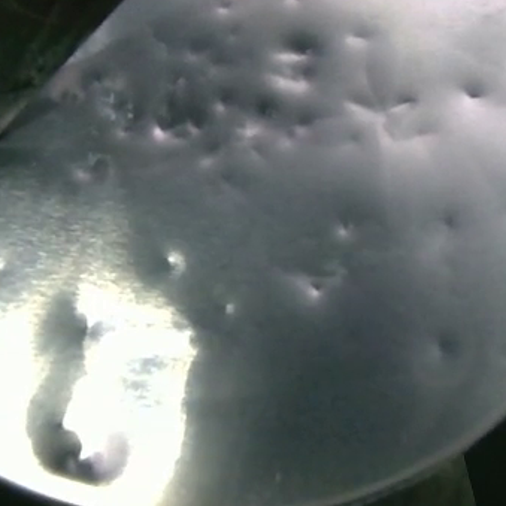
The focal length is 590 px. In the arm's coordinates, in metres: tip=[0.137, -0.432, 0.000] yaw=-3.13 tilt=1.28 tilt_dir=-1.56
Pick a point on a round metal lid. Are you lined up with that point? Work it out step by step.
Round metal lid: pixel (296, 230)
Where the gripper would land if it went straight down: (268, 289)
Error right in the image ~ 0.006 m
Error up in the image ~ -0.020 m, ignoring height (the point only appears above the landing spot because of the viewpoint)
Image right, in the arm's axes = (cos(yaw), sin(yaw)) = (cos(-3.13), sin(-3.13)) = (-1.000, -0.012)
Image up, in the arm's axes = (-sin(yaw), cos(yaw)) = (0.012, -1.000)
Move = error right * image right + error up * image up = 0.006 * (-1.000, -0.012) + (-0.020) * (0.012, -1.000) = (-0.006, 0.020) m
Target = tip + move = (0.137, -0.432) + (-0.006, 0.020) = (0.131, -0.412) m
Length of the move = sqrt((-0.006)**2 + 0.020**2) = 0.021 m
Lined up (within 0.02 m)? 0.021 >= 0.02, so no
